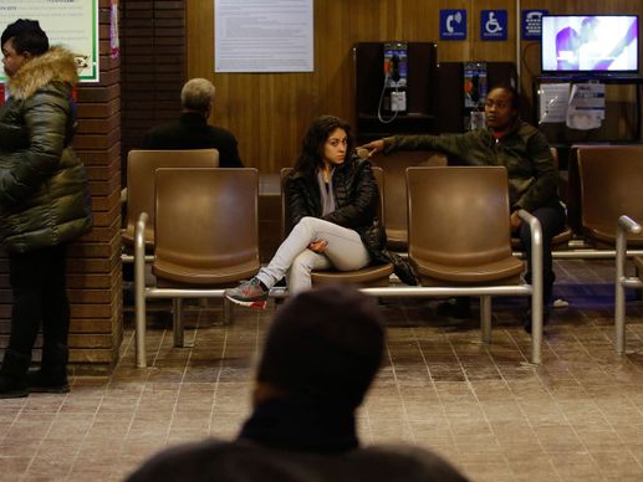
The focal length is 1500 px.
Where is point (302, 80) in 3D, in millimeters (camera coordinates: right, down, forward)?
(-148, -1279, 11879)

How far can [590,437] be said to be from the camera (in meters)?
5.61

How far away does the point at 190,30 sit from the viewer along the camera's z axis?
464 inches

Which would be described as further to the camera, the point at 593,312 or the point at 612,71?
the point at 612,71

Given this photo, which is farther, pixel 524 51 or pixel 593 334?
pixel 524 51

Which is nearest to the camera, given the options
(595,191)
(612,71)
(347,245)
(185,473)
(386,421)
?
(185,473)

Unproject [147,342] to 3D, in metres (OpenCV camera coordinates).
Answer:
(-0.85, 0.50, 7.34)

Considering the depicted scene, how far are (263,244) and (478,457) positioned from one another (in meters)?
4.44

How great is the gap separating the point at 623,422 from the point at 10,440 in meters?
2.35

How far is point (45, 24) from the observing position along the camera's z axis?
6392 millimetres

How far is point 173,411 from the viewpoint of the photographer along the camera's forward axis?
6.03 m

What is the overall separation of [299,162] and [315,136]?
152 mm

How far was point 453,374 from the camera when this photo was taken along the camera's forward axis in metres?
6.67

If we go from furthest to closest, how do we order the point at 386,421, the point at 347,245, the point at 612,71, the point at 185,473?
the point at 612,71 → the point at 347,245 → the point at 386,421 → the point at 185,473

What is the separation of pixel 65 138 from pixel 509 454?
7.15ft

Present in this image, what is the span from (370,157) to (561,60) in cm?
384

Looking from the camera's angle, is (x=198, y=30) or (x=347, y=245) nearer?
(x=347, y=245)

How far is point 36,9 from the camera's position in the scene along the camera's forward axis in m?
6.38

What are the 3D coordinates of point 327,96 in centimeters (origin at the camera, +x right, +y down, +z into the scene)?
(5, -115, 1189)

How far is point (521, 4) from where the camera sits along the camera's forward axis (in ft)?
38.9

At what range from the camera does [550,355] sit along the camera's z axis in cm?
702

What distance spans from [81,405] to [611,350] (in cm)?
255

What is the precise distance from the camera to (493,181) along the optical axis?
24.0 feet
